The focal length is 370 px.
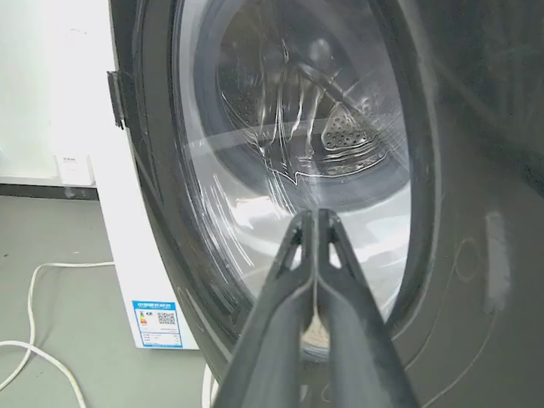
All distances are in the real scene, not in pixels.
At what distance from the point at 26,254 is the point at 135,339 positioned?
0.505m

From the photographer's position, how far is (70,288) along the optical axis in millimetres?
875

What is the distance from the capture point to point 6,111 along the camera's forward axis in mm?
1112

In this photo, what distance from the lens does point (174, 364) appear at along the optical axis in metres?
0.686

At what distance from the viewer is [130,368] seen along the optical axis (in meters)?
0.685

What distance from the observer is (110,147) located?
0.490 metres

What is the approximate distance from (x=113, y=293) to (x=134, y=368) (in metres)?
0.216

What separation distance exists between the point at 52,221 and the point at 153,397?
0.706 meters

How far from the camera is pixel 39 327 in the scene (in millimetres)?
778

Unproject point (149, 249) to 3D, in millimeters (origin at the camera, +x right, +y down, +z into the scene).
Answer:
(-178, 68, 569)

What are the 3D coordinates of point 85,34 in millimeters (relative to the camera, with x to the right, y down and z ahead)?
(-202, -185, 424)

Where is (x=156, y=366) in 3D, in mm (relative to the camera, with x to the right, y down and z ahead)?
(-202, 290, 683)

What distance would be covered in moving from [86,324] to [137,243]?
32.9 cm

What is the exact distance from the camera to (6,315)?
81.3cm

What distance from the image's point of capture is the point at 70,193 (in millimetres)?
1231

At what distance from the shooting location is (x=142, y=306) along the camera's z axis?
0.629 m

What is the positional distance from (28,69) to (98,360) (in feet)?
2.612
